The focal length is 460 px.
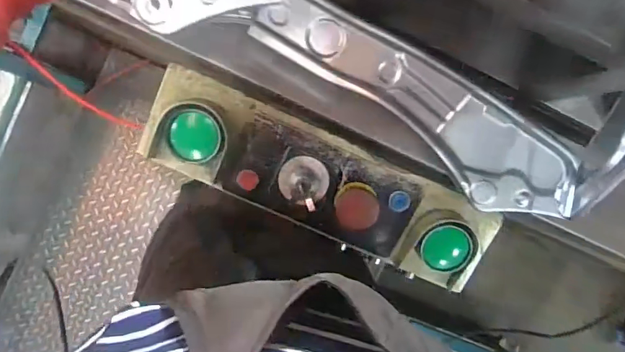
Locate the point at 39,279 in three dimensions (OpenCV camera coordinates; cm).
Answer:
(-77.6, 29.5, 131.4)

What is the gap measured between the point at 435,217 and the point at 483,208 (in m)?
0.098

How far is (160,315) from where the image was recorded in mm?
331

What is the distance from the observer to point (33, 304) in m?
1.303

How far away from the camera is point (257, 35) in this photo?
0.535 m

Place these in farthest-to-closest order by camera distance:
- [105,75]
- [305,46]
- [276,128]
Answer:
[105,75]
[276,128]
[305,46]

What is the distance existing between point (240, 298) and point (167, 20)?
0.797 ft

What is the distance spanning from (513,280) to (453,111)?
6.132 ft

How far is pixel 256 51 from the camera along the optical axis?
0.623 metres

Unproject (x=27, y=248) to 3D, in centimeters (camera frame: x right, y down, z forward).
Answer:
(-81.1, 20.7, 131.5)

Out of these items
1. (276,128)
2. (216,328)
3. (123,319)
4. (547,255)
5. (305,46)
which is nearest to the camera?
(216,328)

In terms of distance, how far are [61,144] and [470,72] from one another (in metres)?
1.203

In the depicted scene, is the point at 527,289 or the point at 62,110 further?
the point at 527,289

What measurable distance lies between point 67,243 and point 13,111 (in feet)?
1.523

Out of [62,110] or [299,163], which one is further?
[62,110]

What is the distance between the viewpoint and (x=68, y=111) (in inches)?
52.55

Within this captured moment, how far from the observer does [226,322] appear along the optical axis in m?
0.298

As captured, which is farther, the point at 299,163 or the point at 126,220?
the point at 126,220

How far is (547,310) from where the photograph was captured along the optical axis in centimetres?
203.6

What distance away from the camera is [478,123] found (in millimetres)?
542

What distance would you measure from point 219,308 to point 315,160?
339 mm

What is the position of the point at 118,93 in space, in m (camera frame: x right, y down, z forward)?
(-0.555, -0.237, 1.324)

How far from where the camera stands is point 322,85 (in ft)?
2.060
